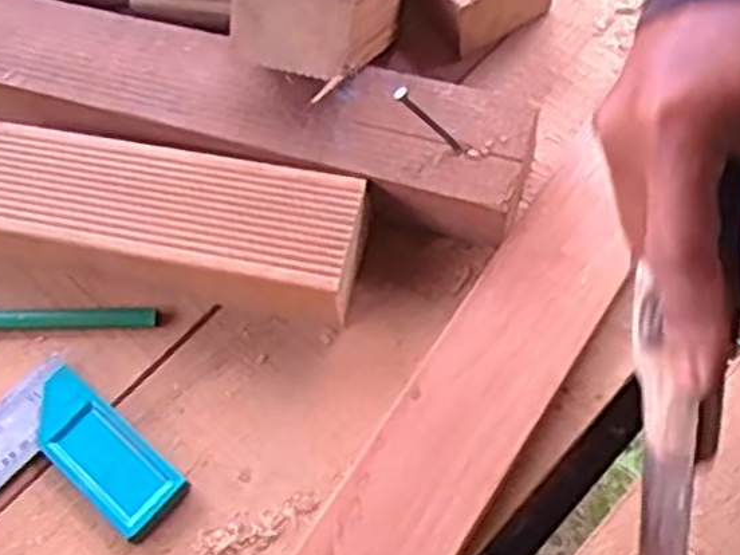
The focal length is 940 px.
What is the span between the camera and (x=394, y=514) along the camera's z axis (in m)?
0.439

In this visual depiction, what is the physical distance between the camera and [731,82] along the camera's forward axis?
30.7 cm

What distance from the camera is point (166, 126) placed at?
0.516 m

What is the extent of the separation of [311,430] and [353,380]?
0.034 m

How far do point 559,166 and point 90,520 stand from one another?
12.28 inches

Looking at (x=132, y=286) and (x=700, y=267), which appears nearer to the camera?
(x=700, y=267)

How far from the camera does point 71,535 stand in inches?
17.97

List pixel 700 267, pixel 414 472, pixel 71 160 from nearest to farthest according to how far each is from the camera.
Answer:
pixel 700 267
pixel 414 472
pixel 71 160

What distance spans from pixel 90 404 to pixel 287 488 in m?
0.111

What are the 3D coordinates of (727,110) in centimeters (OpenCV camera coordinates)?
(11.6, -5.4, 30.7)

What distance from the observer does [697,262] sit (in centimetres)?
30.8

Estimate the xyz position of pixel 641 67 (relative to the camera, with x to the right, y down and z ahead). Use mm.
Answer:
(95, -73, 329)

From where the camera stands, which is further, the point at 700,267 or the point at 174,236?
the point at 174,236

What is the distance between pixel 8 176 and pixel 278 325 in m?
0.166

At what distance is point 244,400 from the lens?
0.485 meters

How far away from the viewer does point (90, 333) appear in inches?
19.92

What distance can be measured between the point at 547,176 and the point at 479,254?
0.196 ft

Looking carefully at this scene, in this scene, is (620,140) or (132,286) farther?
(132,286)

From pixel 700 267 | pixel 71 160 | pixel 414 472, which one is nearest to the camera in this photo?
pixel 700 267

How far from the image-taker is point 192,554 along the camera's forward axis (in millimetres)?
450

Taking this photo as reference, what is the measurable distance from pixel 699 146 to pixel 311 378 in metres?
0.247

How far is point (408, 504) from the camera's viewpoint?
17.37 inches

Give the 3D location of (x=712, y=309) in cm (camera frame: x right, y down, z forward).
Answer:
(11.2, 1.0, 30.9)
